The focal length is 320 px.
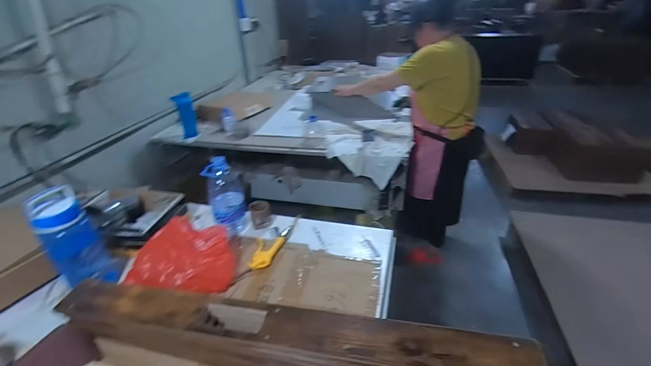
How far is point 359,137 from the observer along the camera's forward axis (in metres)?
1.486

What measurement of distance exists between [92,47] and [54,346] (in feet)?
3.830

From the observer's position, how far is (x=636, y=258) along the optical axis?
1.829 m

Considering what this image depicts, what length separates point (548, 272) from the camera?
6.804ft

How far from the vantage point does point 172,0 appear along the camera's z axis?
1.690 meters

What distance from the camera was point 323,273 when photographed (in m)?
0.823

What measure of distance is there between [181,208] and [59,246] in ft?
1.152

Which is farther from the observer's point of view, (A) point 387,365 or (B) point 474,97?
(B) point 474,97

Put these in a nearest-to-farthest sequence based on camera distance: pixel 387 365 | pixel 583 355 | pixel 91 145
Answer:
1. pixel 387 365
2. pixel 91 145
3. pixel 583 355

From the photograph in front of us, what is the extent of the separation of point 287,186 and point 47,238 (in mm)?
1394

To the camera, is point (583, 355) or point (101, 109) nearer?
point (101, 109)

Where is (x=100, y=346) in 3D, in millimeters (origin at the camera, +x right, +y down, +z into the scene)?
(-501, 364, 702)

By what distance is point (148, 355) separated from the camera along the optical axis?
65.8 centimetres

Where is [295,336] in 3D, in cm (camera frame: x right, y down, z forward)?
(-5.2, 26.7, 54.7)

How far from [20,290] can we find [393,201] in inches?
54.65

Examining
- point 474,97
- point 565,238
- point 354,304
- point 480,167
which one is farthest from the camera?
point 480,167

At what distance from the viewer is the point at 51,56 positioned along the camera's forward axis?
1.149 metres

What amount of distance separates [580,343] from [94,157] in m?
2.724

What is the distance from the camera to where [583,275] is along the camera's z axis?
1967mm

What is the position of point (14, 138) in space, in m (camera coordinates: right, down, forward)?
(-0.997, -0.142, 1.010)

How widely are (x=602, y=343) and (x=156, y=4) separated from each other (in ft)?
9.872

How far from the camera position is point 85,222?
763 millimetres
